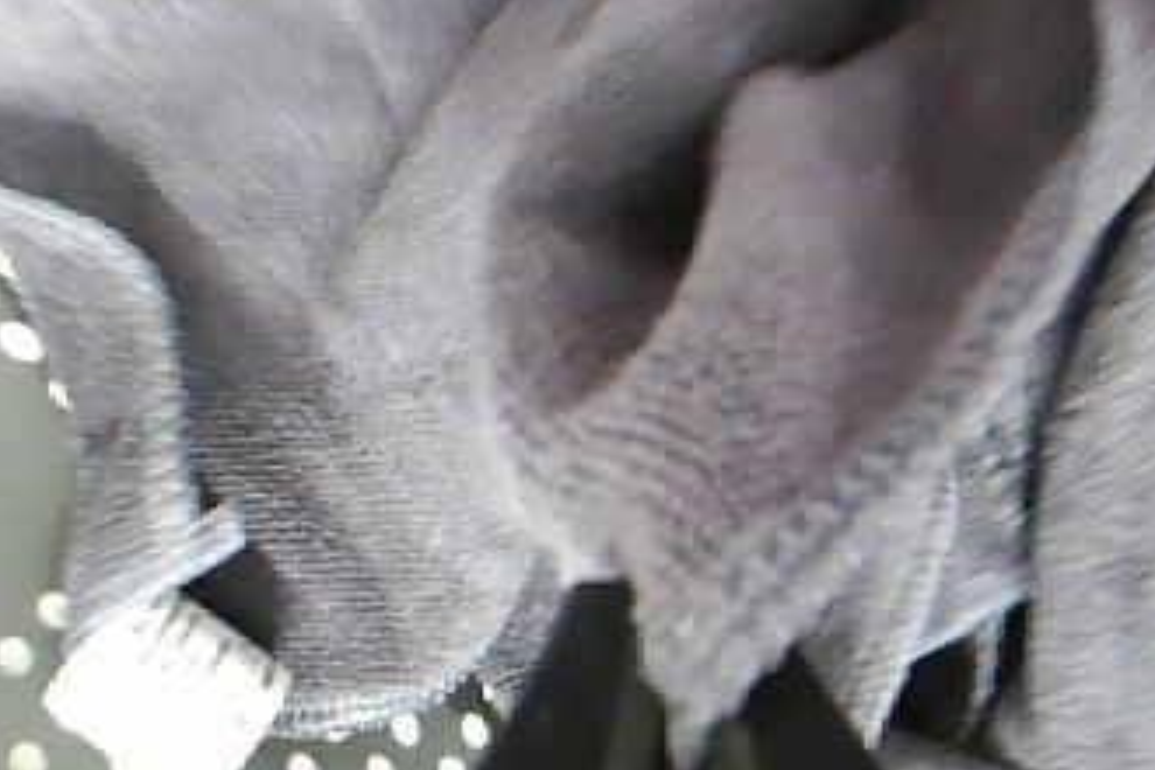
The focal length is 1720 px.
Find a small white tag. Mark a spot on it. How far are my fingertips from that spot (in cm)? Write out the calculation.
Where the fingertips would meet: at (657, 707), depth ≈ 12.1 cm
Small white tag: at (162, 687), depth ≈ 22.0 cm
Forward = object depth − fingertip depth = 22.0 − 12.1 = 9.9 cm
Right of the fingertips ≈ -6.3 cm
Down from the fingertips ≈ 2.3 cm
Distance = √(forward² + right² + down²) = √(9.9² + (-6.3)² + 2.3²) = 12.0 cm
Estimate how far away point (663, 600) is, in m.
0.109
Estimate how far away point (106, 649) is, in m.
0.218
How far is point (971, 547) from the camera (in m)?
0.243
